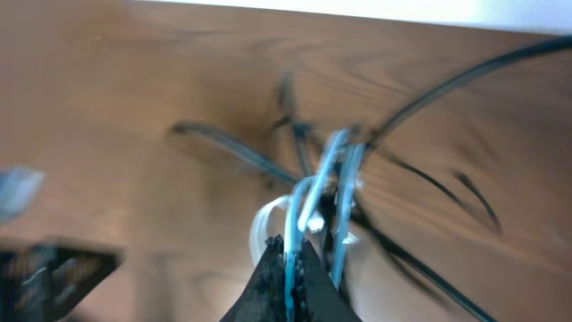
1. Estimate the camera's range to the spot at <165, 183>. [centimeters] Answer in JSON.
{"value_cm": 60.0}
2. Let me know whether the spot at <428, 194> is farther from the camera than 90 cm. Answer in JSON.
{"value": false}
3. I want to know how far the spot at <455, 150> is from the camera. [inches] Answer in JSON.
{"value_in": 17.5}
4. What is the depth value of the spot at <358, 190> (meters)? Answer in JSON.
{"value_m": 0.474}
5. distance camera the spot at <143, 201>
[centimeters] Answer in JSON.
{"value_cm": 60.7}
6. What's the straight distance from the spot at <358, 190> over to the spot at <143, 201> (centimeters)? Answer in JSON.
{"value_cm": 43.9}
